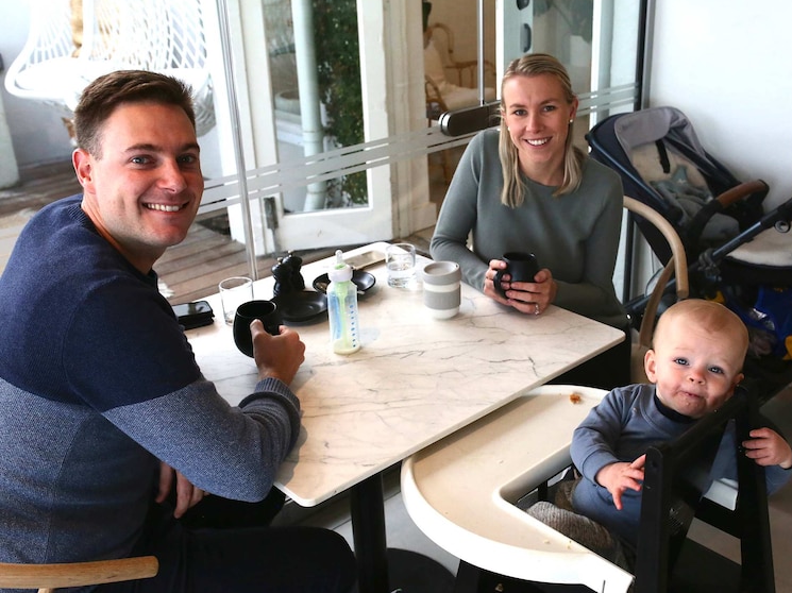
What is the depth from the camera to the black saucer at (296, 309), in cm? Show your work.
Edge pixels: (277, 310), (327, 300)
Physical size parallel to the image plane: about 10.7 cm
Size in the image = sqrt((327 - 277)^2 + (310 - 300)^2) = 51 px
Focal length: about 830 px
Depth = focal length * physical size / size in the image = 830 * 10.7 / 51 = 174.1 cm
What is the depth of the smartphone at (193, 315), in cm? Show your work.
Edge pixels: (176, 318), (213, 311)
Physical size parallel to the image plane: about 7.8 cm
Size in the image = sqrt((213 - 176)^2 + (318 - 311)^2) = 38 px
Depth = focal length * physical size / size in the image = 830 * 7.8 / 38 = 170.4 cm
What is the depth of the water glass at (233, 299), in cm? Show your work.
Edge pixels: (230, 277), (230, 325)
Physical size parallel to the image plane: about 10.8 cm
Size in the image = 325 - 277 = 48 px
Depth = focal length * physical size / size in the image = 830 * 10.8 / 48 = 186.8 cm
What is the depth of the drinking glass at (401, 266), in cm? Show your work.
Edge pixels: (400, 243), (401, 288)
Physical size parallel to the image plane: about 10.7 cm
Size in the image = sqrt((401 - 400)^2 + (288 - 243)^2) = 45 px
Depth = focal length * physical size / size in the image = 830 * 10.7 / 45 = 197.4 cm
